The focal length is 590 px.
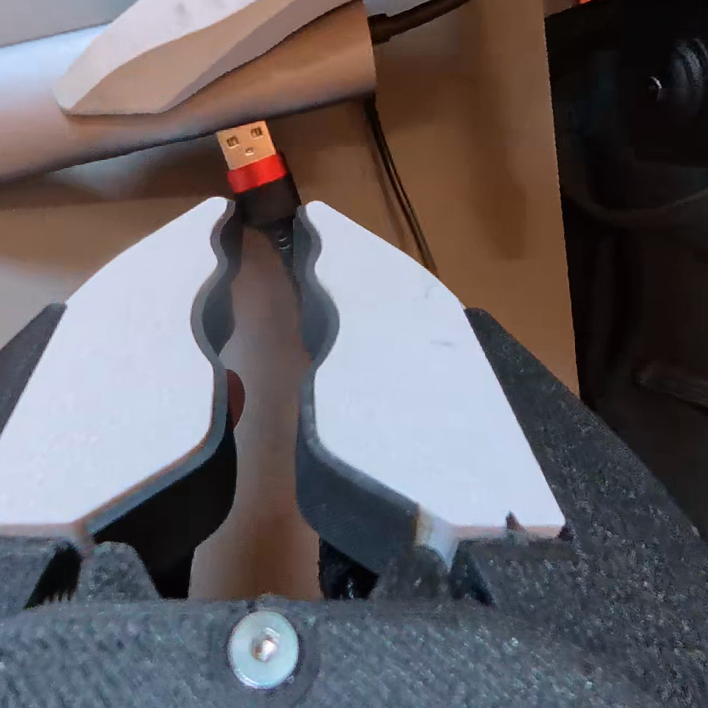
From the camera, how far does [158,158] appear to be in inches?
6.39

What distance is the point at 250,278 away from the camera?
7.37 inches

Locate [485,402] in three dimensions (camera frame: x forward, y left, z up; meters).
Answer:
(0.084, -0.016, -0.005)

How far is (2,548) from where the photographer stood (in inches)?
2.40

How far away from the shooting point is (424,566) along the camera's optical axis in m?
0.066

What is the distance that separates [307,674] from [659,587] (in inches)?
1.45

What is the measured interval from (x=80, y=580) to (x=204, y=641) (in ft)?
0.049

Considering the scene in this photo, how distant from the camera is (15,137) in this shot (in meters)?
0.111

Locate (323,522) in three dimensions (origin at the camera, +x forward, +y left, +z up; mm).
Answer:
(80, 5, -20)

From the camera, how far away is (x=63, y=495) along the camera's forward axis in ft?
0.215

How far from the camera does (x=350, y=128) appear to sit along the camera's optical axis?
213mm

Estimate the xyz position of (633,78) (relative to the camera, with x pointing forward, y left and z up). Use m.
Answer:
(0.163, -0.075, 0.077)

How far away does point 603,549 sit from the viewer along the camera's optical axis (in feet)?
0.233

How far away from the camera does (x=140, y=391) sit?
0.078m
